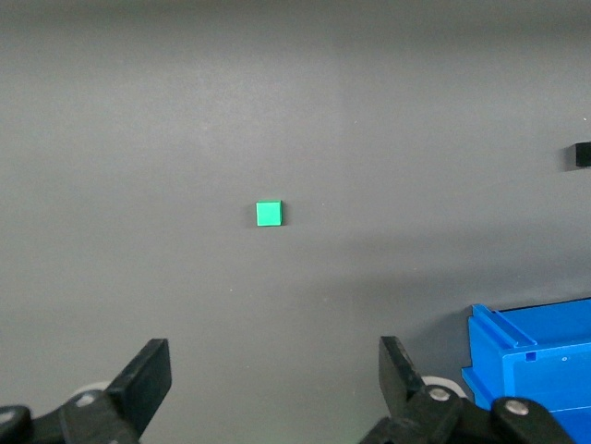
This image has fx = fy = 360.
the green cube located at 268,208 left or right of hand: Left.
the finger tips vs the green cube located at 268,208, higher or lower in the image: Lower.
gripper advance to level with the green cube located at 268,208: 41 cm.
